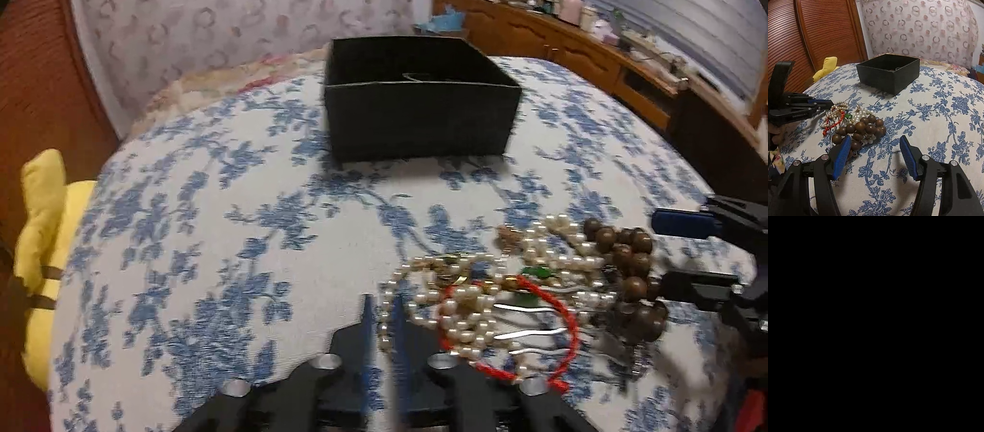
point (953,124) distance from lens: 14.0 centimeters
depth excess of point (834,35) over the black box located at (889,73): 62.7 centimeters
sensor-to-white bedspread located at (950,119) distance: 14.9 centimeters
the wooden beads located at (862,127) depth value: 12.9 centimeters
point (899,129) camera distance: 15.8 centimeters
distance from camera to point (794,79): 64.5 centimeters
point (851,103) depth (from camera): 23.1 centimeters
